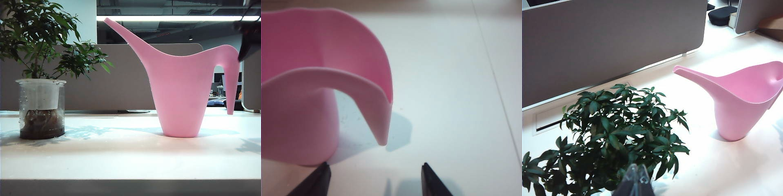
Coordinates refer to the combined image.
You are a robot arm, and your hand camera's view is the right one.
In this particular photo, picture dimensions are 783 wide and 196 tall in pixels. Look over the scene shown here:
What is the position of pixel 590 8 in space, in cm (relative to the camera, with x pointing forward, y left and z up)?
(60.3, 21.1, 29.3)

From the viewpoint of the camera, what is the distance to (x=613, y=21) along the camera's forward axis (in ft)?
2.17

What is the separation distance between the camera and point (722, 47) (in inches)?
37.59

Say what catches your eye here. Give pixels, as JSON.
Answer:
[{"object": "can", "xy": [746, 98]}]

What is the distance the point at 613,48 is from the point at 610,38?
0.04 m

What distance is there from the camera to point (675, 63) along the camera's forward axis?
89.4cm

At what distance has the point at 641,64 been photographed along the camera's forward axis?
0.84 metres

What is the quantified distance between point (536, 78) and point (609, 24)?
1.093ft

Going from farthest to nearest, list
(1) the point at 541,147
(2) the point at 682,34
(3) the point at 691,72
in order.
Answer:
(2) the point at 682,34, (1) the point at 541,147, (3) the point at 691,72

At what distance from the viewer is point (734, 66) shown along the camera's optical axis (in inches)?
32.80

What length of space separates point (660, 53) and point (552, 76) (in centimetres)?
45.2

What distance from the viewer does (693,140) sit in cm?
58.0

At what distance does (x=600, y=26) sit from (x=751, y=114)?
1.823 feet

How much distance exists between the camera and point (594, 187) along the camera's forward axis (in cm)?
27.3

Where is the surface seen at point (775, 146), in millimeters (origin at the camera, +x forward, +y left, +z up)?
(540, -347, -139)

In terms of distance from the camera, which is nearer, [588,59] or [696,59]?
[588,59]

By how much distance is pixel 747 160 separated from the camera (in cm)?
51.8

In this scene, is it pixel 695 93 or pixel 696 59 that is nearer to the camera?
pixel 695 93
